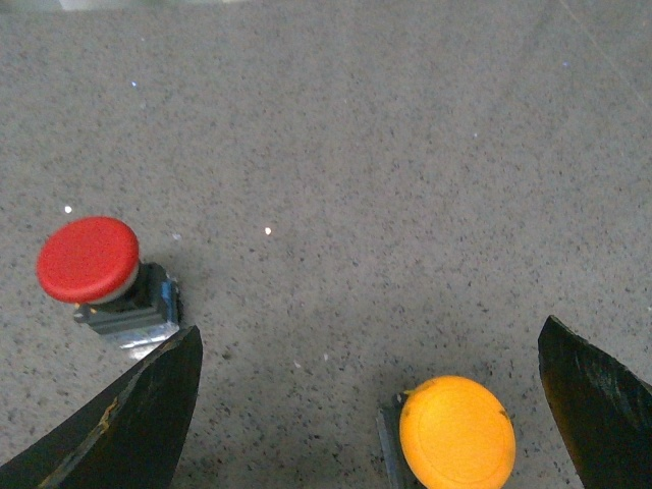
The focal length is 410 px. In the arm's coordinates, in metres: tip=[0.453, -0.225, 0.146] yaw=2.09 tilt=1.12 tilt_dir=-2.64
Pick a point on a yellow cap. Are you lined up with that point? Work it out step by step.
Yellow cap: at (455, 433)
Spot straight below the gripper: (331, 421)
Offset right in the image ~ 0.031 m
Offset up in the image ~ -0.019 m
Image right, in the arm's axes = (cos(yaw), sin(yaw)) = (cos(2.09), sin(2.09)) = (-0.496, 0.868)
Image up, in the arm's axes = (-sin(yaw), cos(yaw)) = (-0.868, -0.496)
Move = offset right * image right + offset up * image up = 0.031 * (-0.496, 0.868) + (-0.019) * (-0.868, -0.496) = (0.001, 0.036) m
Goal = tip + move = (0.453, -0.225) + (0.001, 0.036) = (0.454, -0.189) m
Length of the move = sqrt(0.001**2 + 0.036**2) = 0.036 m
Lined up (within 0.02 m)? 0.036 >= 0.02, so no
